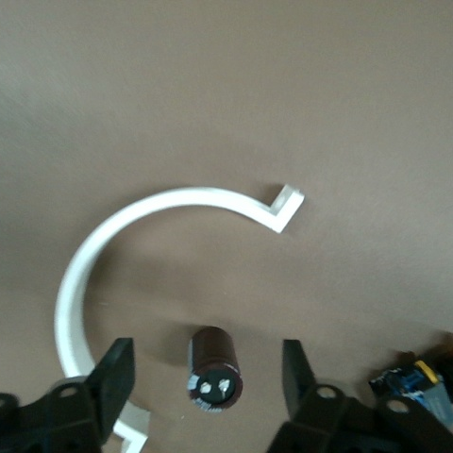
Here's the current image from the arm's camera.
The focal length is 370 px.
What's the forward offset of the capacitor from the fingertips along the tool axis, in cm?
About 2.8 cm along the axis.
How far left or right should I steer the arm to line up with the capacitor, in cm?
From here, 0.2 cm right.
